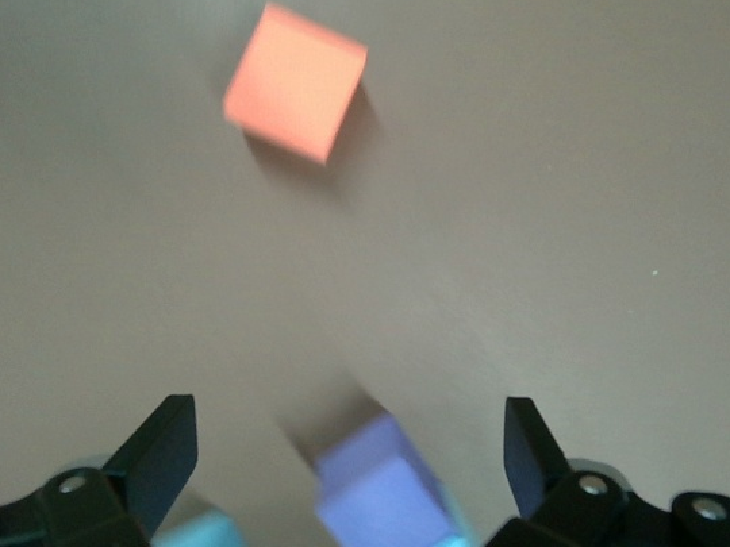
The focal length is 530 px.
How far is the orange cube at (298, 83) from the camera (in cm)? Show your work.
True size ≈ 6.0 cm
Edge pixels: (241, 60), (347, 104)
Apparent size = sqrt((347 - 241)^2 + (104 - 60)^2) = 115 px
Distance from the camera = focal length * true size / apparent size = 530 * 6.0 / 115 = 27.7 cm
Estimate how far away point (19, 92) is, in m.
0.32
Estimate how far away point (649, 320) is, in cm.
37.8
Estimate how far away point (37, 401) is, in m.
0.34
